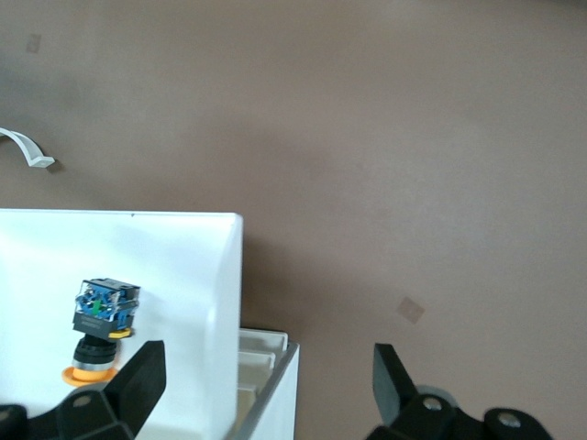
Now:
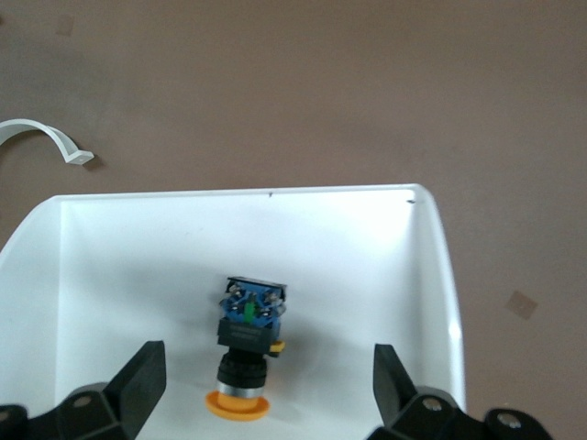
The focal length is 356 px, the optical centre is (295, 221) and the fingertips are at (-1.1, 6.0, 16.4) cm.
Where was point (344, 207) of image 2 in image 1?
[184, 227]
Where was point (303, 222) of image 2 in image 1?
[154, 237]
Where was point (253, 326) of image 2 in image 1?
[97, 318]
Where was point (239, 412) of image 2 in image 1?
[88, 381]
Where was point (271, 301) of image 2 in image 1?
[112, 299]
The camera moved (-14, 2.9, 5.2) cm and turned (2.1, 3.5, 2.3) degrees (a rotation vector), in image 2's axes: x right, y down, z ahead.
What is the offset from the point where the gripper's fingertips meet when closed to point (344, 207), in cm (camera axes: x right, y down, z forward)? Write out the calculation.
Match in image 1: (184, 227)
Lens distortion: small
Corrected for the turn = (184, 227) rotated by (-2.1, -3.5, -2.3) degrees = (160, 245)
Shift in x = 160 - 344 = -184 px
Pixels from centre = 160 - 295 = -135 px
Depth = (focal length · move right - pixels from centre · move ahead) / shift = (356 · (-14) - (-135) · 5.2) / (-184) = (-4984 - (-702)) / (-184) = -4282 / (-184) = 23.3 cm
Right of the camera = (x - centre x) · depth / focal length = (344 - 295) · 23.3 / 356 = 3.2 cm
Down from the camera = (y - centre y) · depth / focal length = (207 - 221) · 23.3 / 356 = -0.9 cm
From the fingertips = (right, down, depth) - fingertips = (3.2, -0.9, 23.3) - (-1.1, 6.0, 16.4) = (4.3, -6.9, 6.9) cm
Would the fingertips close on that exact spot? no
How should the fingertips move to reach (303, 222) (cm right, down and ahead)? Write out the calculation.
Match in image 1: (154, 237)
Lens distortion: small
Corrected for the turn = (154, 237) rotated by (-2.1, -3.5, -2.3) degrees = (129, 257)
Shift in x = 129 - 303 = -174 px
Pixels from centre = 129 - 295 = -166 px
Depth = (focal length · move right - pixels from centre · move ahead) / shift = (356 · (-14) - (-166) · 5.2) / (-174) = (-4984 - (-863.2)) / (-174) = -4120.8 / (-174) = 23.7 cm
Right of the camera = (x - centre x) · depth / focal length = (303 - 295) · 23.7 / 356 = 0.5 cm
Down from the camera = (y - centre y) · depth / focal length = (222 - 221) · 23.7 / 356 = 0.1 cm
From the fingertips = (right, down, depth) - fingertips = (0.5, 0.1, 23.7) - (-1.1, 6.0, 16.4) = (1.6, -5.9, 7.3) cm
Would the fingertips close on that exact spot? no
